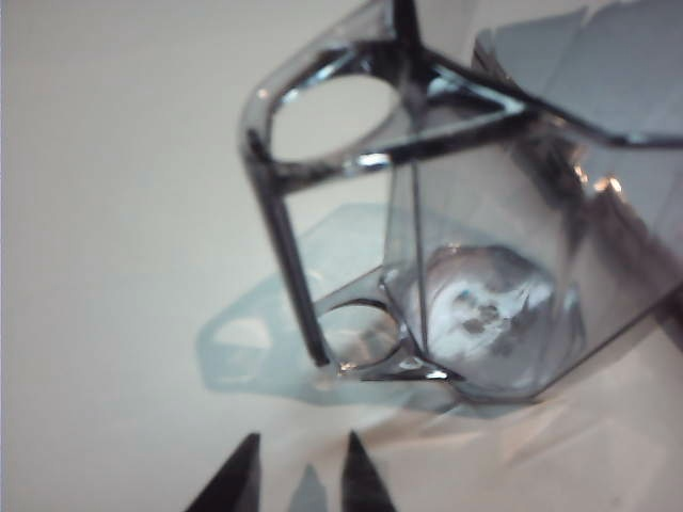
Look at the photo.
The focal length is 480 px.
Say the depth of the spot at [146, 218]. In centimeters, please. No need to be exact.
~19 centimeters
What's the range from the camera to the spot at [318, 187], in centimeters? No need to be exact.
~19 centimeters
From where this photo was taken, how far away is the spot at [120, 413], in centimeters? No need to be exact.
~14 centimeters
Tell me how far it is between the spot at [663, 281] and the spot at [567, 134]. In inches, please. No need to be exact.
~3 inches
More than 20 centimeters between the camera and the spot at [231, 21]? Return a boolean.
true
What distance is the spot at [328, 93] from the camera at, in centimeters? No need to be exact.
~24 centimeters
